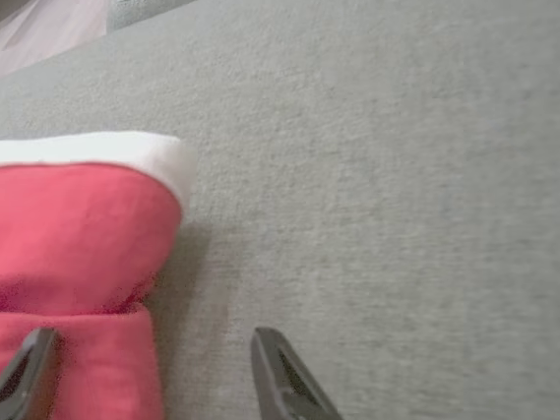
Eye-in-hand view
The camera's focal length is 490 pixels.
From the viewpoint of this photo, point [396, 242] is 5.4 inches away.
The camera is separated from point [411, 150] by 6.2 inches.
Subtracting the depth of point [286, 193] from that of point [160, 47] gives 4.8 inches.
The distance separating point [554, 208] and point [286, 193] is roughly 2.6 inches.
The segment joining point [396, 242] and point [160, 47] has a length of 7.8 inches.
Behind point [554, 208], at a greater camera distance, sits point [416, 55], by 2.3 inches.
